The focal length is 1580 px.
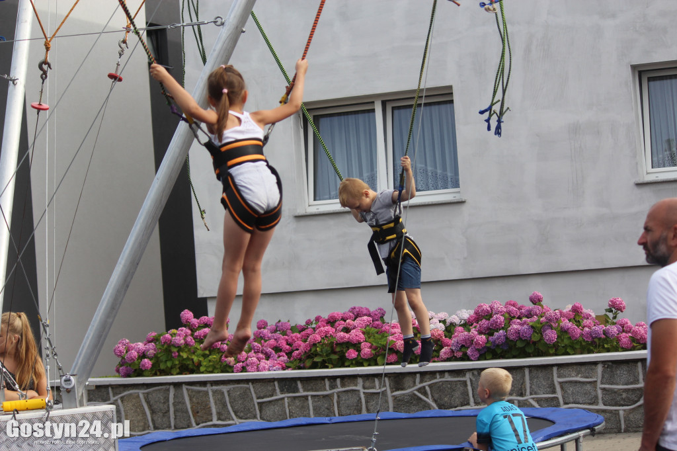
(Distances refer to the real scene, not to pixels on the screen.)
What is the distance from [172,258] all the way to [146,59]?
269 centimetres

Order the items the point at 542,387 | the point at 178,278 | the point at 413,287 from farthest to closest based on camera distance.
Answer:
1. the point at 178,278
2. the point at 542,387
3. the point at 413,287

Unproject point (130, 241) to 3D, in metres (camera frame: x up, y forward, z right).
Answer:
(-0.08, 7.96, -1.05)

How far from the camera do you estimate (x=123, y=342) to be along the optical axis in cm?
1502

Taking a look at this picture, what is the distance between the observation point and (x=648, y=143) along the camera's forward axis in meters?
14.6

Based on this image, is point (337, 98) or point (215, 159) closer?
point (215, 159)

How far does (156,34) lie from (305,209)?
553 centimetres

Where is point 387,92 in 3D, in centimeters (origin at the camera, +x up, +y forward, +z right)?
(131, 1564, 49)

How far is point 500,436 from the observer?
330 inches

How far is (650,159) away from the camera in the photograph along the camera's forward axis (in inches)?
573

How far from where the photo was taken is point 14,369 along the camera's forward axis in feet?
31.4

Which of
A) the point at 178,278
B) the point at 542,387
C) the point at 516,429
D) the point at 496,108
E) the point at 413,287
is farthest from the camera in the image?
the point at 178,278

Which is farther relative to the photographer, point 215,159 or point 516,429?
point 516,429

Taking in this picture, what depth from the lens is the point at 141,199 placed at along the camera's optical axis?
67.7 ft

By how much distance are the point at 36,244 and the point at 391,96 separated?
14.3 feet

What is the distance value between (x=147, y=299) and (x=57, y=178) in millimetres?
3054

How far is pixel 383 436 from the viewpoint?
11.3 m

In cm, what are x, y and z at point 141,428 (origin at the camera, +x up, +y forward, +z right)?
(-182, 1419, -177)

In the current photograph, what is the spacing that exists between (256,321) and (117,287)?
322 inches

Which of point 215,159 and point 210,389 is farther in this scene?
point 210,389

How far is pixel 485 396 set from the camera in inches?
343

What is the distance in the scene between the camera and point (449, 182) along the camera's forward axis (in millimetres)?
15531

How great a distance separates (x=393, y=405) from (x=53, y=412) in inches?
224
